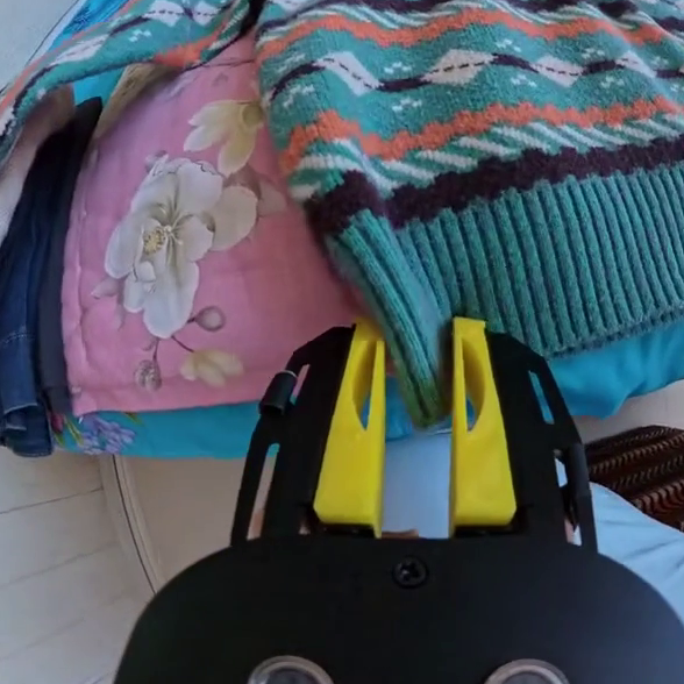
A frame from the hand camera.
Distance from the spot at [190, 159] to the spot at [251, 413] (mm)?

~177 millimetres.

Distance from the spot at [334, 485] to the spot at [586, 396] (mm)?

~191 millimetres.

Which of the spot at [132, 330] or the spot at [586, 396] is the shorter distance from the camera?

The spot at [586, 396].

